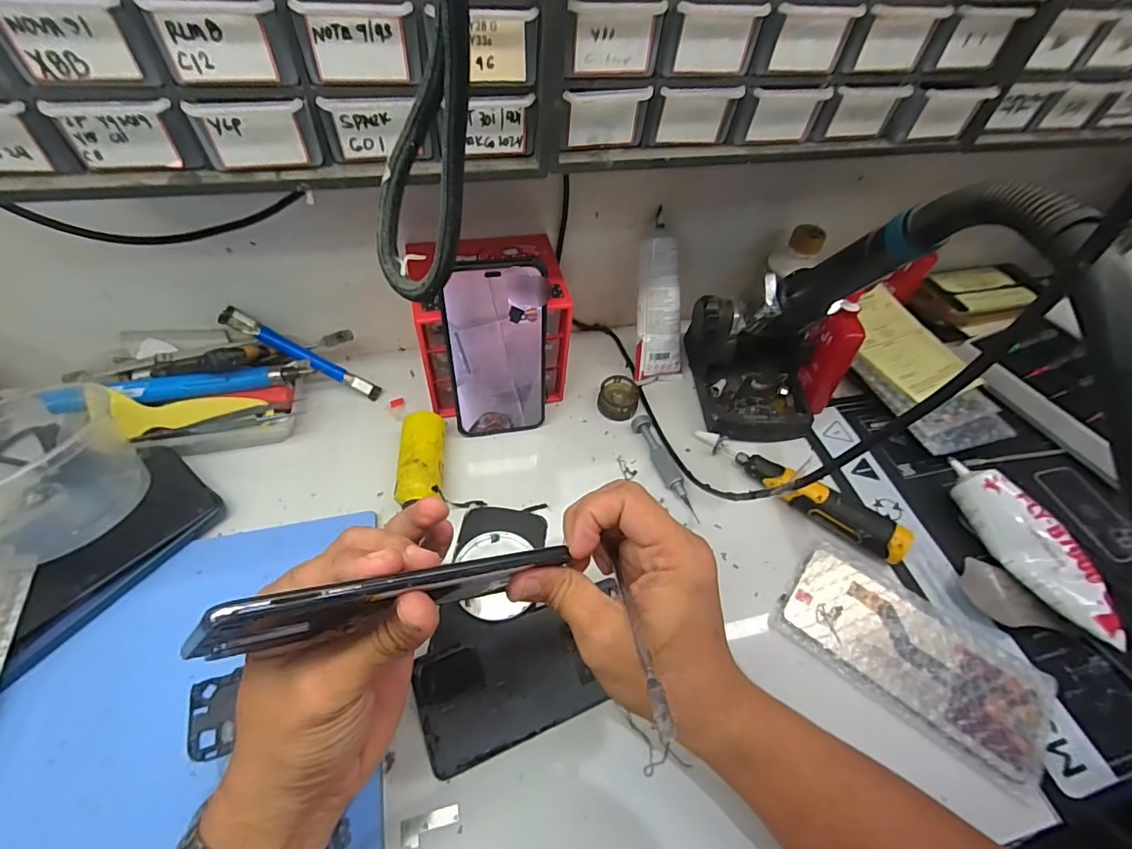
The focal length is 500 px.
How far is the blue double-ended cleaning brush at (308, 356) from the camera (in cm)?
44.7
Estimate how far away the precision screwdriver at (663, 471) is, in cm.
44.3
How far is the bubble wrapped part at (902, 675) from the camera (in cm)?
36.2
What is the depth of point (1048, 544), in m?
0.38
